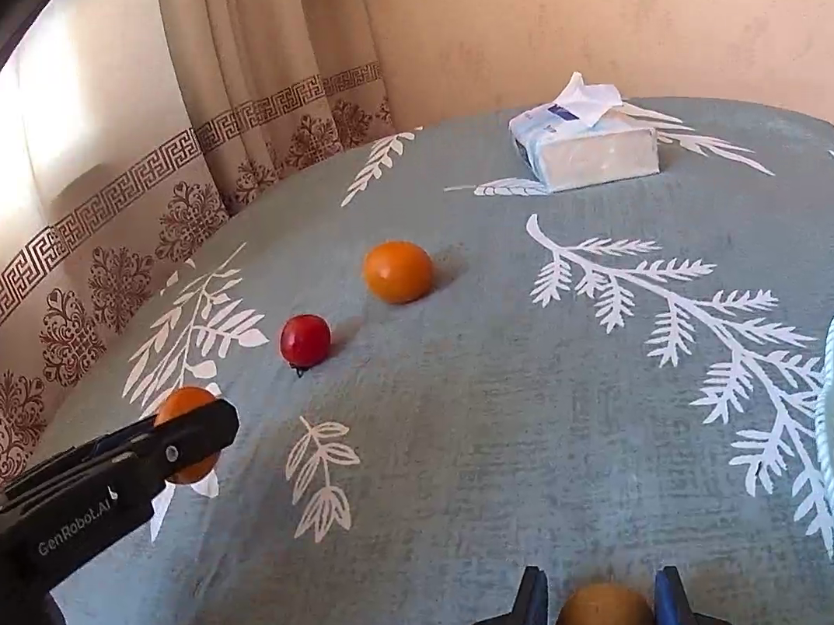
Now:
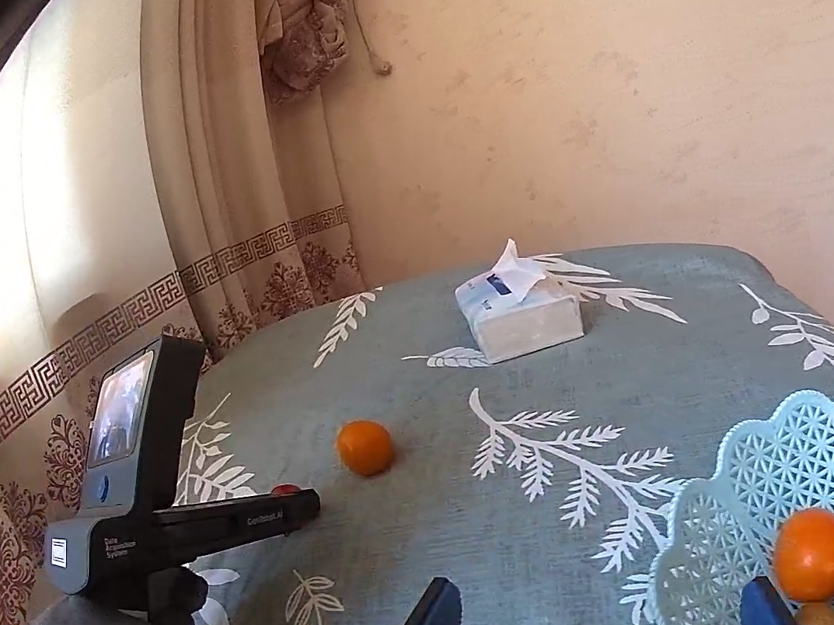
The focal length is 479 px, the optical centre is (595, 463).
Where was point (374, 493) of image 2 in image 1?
[408, 322]
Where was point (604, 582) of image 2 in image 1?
[708, 436]
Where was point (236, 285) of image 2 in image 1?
[258, 139]
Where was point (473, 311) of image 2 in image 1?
[533, 136]
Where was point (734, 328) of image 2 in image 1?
[828, 189]
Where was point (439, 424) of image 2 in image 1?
[489, 249]
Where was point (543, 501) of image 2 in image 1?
[624, 332]
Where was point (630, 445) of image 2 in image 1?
[726, 284]
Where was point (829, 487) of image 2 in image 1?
out of view
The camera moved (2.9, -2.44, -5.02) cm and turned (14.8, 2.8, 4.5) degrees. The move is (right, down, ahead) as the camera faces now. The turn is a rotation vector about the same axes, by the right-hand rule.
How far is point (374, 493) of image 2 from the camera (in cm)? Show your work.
In image 1: (408, 322)
Lens distortion: too large to triangulate
Estimated depth ≈ 29.0 cm
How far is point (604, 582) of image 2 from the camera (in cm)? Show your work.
In image 1: (708, 436)
Lens distortion: small
Without the rotation = (708, 436) rotated by (-14.8, -2.8, -4.5) degrees = (688, 553)
Shift in x = 688 - 604 = 84 px
Pixels from centre = 688 - 595 = 93 px
Depth = (focal length · move right - pixels from centre · move ahead) / shift = (479 · 2.9 - 93 · (-5.02)) / 84 = (1389.1 - (-466.86)) / 84 = 1855.96 / 84 = 22.1 cm
